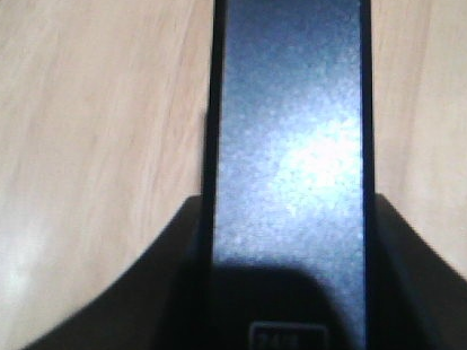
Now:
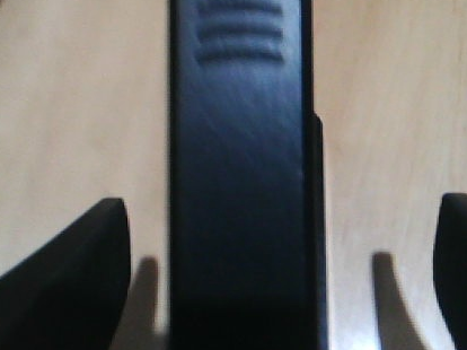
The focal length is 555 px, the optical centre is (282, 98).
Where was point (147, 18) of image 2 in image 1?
out of view
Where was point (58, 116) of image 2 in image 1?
[57, 75]
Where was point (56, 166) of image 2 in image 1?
[55, 114]
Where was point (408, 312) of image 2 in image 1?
hidden
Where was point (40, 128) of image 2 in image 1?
[42, 83]
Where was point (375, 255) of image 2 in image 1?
hidden
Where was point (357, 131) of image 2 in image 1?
hidden
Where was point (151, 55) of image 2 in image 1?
[135, 30]
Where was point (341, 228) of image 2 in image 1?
hidden
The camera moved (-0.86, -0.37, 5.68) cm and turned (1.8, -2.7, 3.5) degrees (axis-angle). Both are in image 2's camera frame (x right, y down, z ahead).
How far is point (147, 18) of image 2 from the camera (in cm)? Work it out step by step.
Same point in image 1: out of view, so can't triangulate
Depth: about 23.7 cm
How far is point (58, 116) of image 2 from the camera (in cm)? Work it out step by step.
Same point in image 1: (57, 75)
Lens distortion: small
Corrected for the turn = (57, 75) rotated by (-1.8, 2.7, -3.5) degrees = (87, 105)
Shift in x = 87 - 58 = 29 px
Pixels from centre = 87 - 282 = -195 px
Depth = (focal length * move right - pixels from centre * move ahead) / shift = (555 * (-0.86) - (-195) * 5.68) / 29 = (-477.3 - (-1107.6)) / 29 = 630.3 / 29 = 21.7 cm
